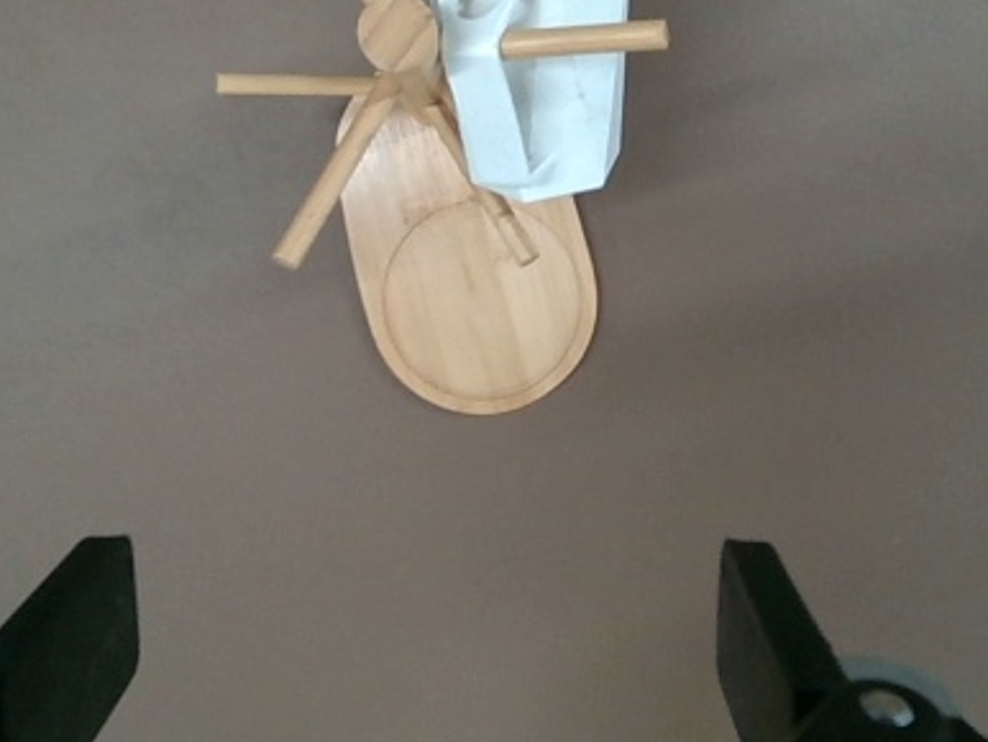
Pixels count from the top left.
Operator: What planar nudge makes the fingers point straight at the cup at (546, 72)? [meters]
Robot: right 0.03, up 0.10
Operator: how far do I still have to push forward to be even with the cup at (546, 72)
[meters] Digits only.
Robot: 0.20
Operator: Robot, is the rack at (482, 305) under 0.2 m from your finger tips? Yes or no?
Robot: no
